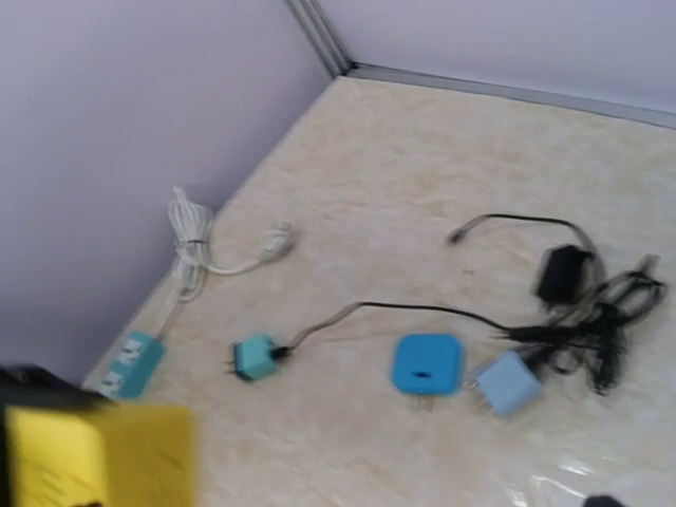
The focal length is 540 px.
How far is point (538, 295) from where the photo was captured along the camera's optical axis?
18.41 inches

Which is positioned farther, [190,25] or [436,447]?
[190,25]

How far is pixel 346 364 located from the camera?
54.7 cm

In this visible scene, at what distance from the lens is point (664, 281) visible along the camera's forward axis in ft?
1.431

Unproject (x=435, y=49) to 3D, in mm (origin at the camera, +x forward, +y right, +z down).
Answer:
(738, 147, -294)

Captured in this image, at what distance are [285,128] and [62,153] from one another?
1.237 ft

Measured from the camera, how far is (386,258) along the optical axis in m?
0.606

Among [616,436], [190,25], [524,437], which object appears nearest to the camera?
[616,436]

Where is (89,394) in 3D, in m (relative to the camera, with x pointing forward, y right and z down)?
(0.230, -0.112, 0.064)

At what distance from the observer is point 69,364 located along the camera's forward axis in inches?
29.49

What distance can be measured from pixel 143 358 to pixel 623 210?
586 mm

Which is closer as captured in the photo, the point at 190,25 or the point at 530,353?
the point at 530,353

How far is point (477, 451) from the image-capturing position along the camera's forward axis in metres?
0.433

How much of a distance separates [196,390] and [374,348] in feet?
0.750

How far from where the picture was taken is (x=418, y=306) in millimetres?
545

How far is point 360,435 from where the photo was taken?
0.492m

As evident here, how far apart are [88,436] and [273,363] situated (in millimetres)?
391

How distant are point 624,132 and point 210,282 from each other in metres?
0.550

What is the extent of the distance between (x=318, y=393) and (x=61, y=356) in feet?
1.419

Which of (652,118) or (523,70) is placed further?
(523,70)

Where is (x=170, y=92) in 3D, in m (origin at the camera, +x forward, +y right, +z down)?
(0.744, -0.235, -0.234)

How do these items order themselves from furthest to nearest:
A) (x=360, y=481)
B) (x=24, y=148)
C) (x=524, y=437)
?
(x=24, y=148) → (x=360, y=481) → (x=524, y=437)

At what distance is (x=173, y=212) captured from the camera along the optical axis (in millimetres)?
790
